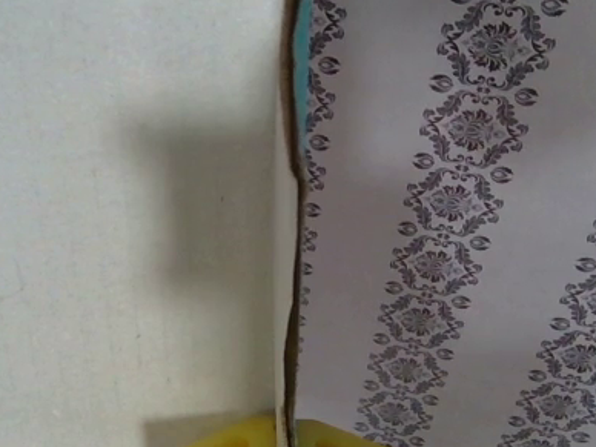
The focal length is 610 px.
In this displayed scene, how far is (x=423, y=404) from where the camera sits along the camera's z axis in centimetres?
57.3

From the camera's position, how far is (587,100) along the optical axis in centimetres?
39.5

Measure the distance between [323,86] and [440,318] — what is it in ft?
0.729

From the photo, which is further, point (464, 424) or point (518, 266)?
point (464, 424)

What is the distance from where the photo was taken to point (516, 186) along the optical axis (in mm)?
438

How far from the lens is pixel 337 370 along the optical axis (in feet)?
1.887

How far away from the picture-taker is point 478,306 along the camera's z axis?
50.0 centimetres

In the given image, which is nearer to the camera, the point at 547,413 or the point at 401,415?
the point at 547,413

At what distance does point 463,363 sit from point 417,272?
103 mm

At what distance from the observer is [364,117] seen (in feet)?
1.424

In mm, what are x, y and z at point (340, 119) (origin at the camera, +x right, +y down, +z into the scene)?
(30, -75, 439)

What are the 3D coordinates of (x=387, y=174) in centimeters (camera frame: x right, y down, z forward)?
(6.7, -3.7, 45.4)

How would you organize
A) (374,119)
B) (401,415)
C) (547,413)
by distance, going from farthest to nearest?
(401,415) → (547,413) → (374,119)

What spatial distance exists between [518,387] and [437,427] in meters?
0.093

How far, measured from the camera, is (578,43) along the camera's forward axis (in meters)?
0.378

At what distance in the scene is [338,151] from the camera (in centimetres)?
45.3

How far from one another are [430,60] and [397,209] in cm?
11.8

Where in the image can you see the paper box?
(14, 154)
